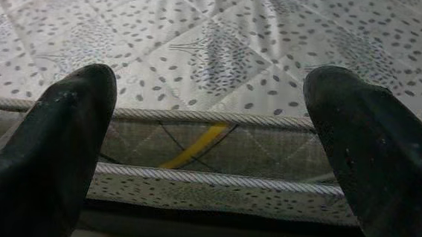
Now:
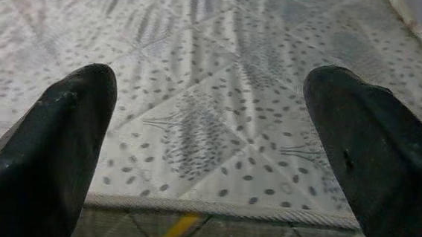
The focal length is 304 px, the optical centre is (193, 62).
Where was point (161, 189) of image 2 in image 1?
[189, 103]
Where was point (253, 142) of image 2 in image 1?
[277, 62]
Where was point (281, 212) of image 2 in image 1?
[305, 120]
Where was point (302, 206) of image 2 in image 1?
hidden
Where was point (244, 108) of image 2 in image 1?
[269, 32]
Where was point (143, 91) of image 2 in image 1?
[169, 21]
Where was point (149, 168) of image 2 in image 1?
[177, 86]
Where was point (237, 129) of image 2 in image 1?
[262, 51]
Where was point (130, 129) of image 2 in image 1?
[158, 54]
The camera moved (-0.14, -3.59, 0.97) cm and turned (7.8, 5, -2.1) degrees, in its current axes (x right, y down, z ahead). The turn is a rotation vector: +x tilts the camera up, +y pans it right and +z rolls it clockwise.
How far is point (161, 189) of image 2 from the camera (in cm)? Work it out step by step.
Match in image 1: (189, 103)
Lens distortion: small
With the camera's turn undone = (189, 103) rotated by (-7.8, -5, 2.1) degrees = (160, 146)
Parallax in y = 146 - 189 = -43 px
Pixels from centre = 146 - 62 = 84 px
Depth = (focal length · move down - pixels from centre · move ahead) / parallax = (304 · (-3.59) - 84 · 0.97) / (-43) = (-1091.36 - 81.48) / (-43) = -1172.84 / (-43) = 27.3 cm
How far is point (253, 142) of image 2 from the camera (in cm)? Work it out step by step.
Match in image 1: (277, 62)
Lens distortion: small
With the camera's turn undone = (277, 62) rotated by (-7.8, -5, 2.1) degrees = (249, 106)
Parallax in y = 106 - 142 = -36 px
Pixels from centre = 106 - 62 = 44 px
Depth = (focal length · move down - pixels from centre · move ahead) / parallax = (304 · (-3.59) - 44 · 0.97) / (-36) = (-1091.36 - 42.68) / (-36) = -1134.04 / (-36) = 31.5 cm
